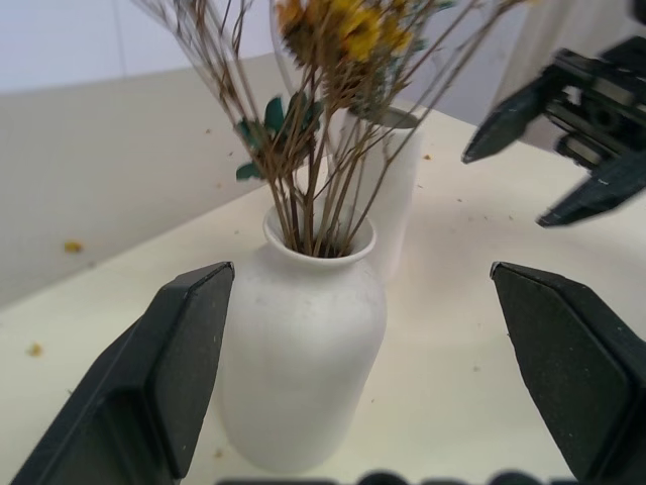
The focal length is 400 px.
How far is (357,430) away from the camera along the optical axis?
0.780 feet

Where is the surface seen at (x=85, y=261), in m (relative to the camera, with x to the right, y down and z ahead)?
(-0.193, 0.014, 0.322)

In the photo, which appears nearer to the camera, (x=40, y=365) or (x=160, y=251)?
(x=40, y=365)

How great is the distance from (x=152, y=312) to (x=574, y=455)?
0.264 feet

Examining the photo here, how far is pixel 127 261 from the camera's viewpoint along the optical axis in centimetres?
32.8

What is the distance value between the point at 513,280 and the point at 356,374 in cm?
11.2

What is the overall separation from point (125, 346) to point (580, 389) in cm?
7.9

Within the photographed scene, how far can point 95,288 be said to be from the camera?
0.985 ft

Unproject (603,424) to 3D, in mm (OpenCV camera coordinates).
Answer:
(46, 30, 64)

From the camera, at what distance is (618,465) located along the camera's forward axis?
6.3cm

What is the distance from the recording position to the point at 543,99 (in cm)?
21.7

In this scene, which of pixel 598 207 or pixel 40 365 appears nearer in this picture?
pixel 598 207

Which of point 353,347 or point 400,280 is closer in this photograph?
point 353,347

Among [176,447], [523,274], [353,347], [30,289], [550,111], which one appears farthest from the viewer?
[30,289]

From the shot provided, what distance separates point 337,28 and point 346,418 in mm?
187

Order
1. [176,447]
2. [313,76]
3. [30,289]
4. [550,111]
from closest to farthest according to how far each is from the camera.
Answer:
1. [176,447]
2. [313,76]
3. [550,111]
4. [30,289]

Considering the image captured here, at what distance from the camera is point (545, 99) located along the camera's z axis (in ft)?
0.715

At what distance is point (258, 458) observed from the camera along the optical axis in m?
0.213

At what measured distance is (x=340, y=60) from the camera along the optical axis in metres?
0.132

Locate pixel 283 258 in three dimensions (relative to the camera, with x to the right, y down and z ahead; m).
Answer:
(-0.016, 0.006, 0.165)

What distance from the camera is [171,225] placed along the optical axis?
37.6cm

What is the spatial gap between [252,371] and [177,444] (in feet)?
0.384

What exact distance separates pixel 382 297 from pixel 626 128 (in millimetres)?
153
